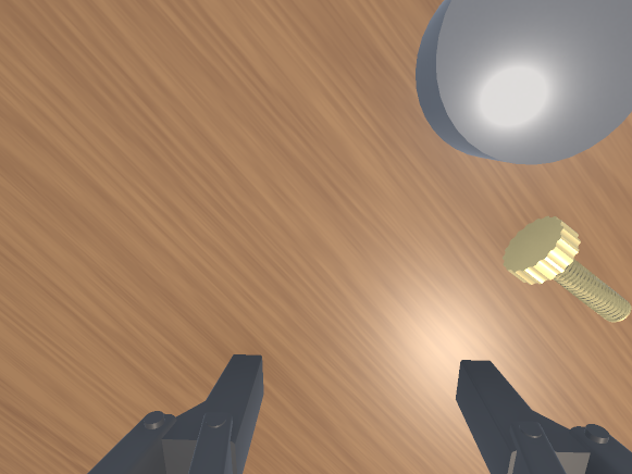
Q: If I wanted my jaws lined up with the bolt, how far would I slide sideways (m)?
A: 0.047 m to the right
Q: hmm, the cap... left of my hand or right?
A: right
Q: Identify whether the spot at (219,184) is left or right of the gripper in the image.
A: left
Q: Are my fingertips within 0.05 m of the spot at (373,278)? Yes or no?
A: yes
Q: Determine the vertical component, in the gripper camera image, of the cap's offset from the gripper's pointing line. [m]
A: 0.089 m up
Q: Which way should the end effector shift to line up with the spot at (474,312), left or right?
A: right
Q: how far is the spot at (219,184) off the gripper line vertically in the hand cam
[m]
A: 0.061 m up
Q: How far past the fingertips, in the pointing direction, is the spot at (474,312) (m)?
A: around 0.008 m
